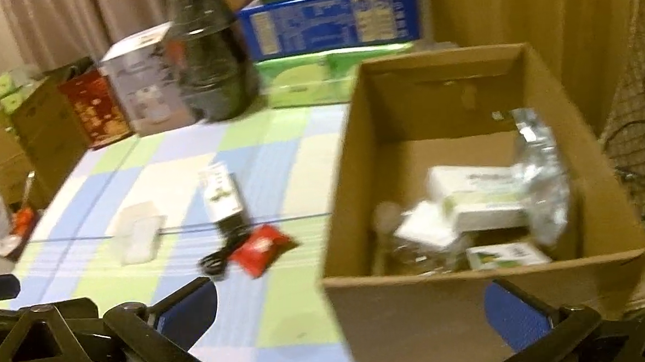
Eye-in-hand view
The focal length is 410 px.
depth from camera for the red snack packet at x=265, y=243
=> Roughly 42.8 centimeters.
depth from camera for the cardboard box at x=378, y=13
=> Roughly 55.2 centimeters.
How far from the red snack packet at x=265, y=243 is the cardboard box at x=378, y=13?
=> Approximately 35.6 centimeters.
